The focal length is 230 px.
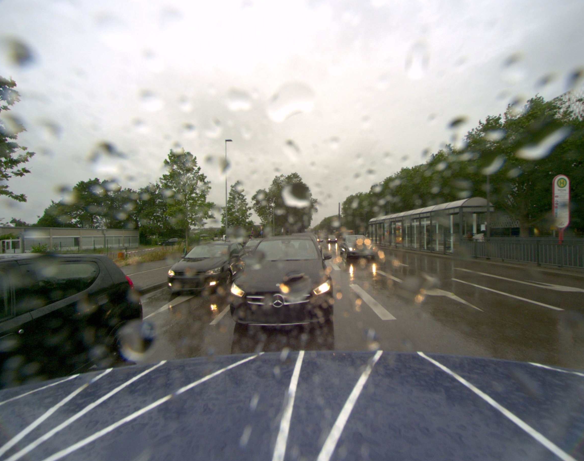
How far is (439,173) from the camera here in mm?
33692

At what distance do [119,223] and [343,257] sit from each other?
64.8 metres

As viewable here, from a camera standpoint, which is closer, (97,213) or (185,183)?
(185,183)

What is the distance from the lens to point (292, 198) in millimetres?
56918

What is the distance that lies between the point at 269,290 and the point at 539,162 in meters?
40.6

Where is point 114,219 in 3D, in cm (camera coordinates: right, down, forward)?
(-4325, -250, 5883)

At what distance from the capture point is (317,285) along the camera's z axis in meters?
3.69

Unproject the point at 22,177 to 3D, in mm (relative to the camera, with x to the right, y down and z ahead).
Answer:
(-8882, -1746, 8122)

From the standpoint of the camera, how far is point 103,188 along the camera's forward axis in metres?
58.2

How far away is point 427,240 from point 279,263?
14660 mm

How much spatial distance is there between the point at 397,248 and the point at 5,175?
2240cm

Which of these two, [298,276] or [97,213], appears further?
[97,213]

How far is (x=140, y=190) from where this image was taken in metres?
59.0

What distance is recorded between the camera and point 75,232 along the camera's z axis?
41609 mm

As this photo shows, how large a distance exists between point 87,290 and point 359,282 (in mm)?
6855

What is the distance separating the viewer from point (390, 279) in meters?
7.99

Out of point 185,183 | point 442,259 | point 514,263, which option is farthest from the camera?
point 185,183

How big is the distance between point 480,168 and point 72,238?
213ft

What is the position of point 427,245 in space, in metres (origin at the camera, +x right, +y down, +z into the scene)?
(9.89, 1.06, 16.25)

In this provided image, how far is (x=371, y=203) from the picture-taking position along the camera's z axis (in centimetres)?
6629

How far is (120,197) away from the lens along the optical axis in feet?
192

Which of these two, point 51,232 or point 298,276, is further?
point 51,232

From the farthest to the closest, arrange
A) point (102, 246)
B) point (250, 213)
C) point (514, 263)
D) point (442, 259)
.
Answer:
point (102, 246) > point (250, 213) > point (442, 259) > point (514, 263)
